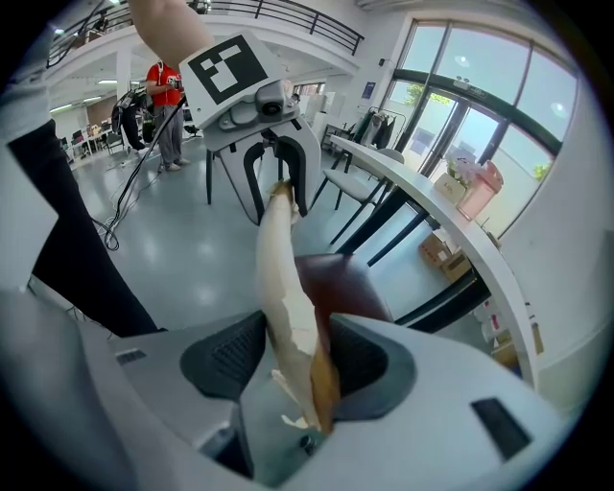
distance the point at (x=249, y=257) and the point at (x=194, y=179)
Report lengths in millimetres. 1264
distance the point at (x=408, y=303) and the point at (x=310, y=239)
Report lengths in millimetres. 983
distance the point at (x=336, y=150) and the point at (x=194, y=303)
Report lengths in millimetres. 4519
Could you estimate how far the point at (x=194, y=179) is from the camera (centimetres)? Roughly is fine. 134
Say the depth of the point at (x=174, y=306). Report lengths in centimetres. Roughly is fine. 59
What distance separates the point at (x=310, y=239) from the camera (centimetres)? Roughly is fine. 117
